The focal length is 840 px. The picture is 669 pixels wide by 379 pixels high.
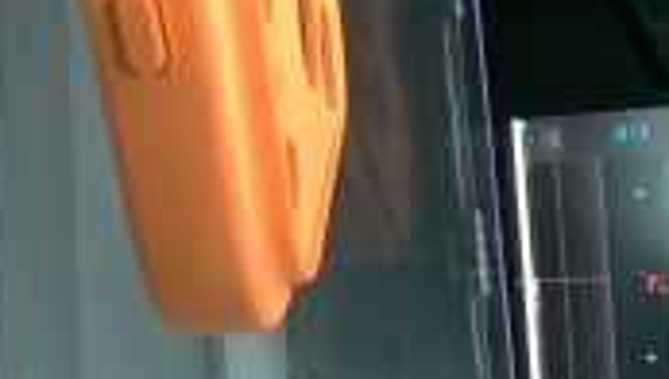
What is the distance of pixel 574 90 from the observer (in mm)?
1534

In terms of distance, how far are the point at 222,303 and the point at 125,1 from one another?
0.03m

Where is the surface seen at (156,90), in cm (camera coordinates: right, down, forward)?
(-1.4, -0.8, 6.6)

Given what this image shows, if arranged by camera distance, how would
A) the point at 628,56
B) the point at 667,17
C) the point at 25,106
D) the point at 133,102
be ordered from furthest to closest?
the point at 667,17 → the point at 628,56 → the point at 25,106 → the point at 133,102

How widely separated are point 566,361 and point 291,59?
1593mm

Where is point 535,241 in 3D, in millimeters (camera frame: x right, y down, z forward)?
(351, 89, 1557)

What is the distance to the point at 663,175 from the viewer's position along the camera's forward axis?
4.984ft

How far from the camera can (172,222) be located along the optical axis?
71mm

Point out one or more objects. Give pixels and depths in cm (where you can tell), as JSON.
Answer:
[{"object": "clear box", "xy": [388, 133]}, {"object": "lit screen", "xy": [624, 276], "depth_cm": 155.1}]

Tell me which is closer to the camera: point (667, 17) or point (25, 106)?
point (25, 106)

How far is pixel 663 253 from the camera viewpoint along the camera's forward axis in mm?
1540

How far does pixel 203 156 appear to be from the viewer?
0.225ft

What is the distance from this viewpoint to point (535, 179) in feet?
5.05

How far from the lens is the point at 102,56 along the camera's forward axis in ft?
0.21

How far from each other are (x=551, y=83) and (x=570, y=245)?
29.0 centimetres

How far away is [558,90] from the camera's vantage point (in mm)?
1538

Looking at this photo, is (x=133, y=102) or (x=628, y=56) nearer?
(x=133, y=102)

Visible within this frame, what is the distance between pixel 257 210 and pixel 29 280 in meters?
0.12
